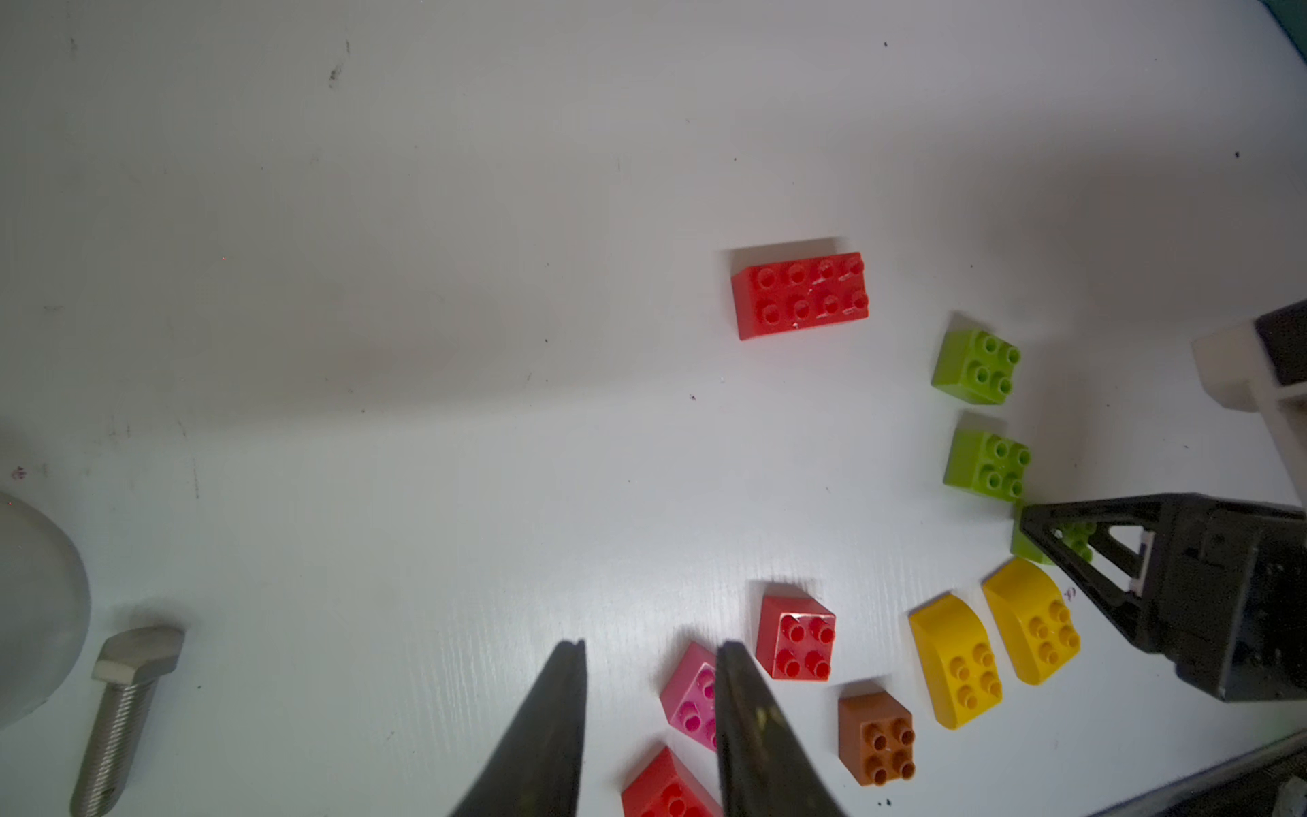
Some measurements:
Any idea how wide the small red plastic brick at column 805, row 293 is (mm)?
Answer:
31 millimetres or so.
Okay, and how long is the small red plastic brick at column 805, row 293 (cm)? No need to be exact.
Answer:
7 centimetres, roughly.
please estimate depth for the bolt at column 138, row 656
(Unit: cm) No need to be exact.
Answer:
17 centimetres, roughly.
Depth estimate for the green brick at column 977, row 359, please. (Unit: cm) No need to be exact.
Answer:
It's 25 centimetres away.
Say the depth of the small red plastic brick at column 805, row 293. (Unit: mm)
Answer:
It's 227 millimetres away.
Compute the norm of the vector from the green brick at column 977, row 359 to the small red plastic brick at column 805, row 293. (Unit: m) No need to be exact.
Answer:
0.11 metres
